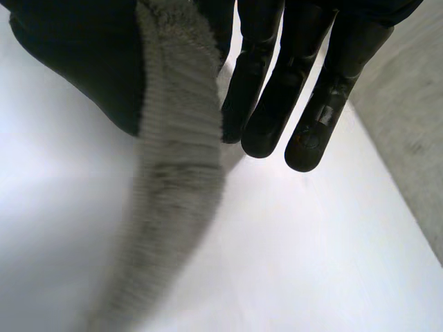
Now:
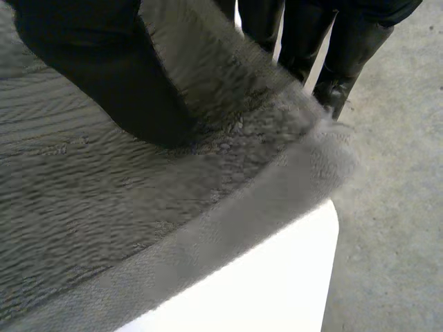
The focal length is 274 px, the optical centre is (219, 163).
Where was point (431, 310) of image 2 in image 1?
out of view
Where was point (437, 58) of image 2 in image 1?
out of view
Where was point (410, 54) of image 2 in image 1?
out of view
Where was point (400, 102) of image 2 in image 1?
out of view
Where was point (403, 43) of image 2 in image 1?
out of view
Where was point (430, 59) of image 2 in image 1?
out of view
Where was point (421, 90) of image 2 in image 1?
out of view
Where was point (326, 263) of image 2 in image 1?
out of view
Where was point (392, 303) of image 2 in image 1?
out of view
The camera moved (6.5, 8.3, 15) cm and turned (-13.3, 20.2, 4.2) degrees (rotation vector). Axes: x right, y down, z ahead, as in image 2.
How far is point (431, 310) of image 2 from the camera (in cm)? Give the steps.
Same point in image 1: out of view, so can't triangulate
Depth by eye ~ 58.4 cm
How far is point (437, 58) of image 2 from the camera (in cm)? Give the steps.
Same point in image 1: out of view, so can't triangulate
Depth by eye ~ 44.5 cm
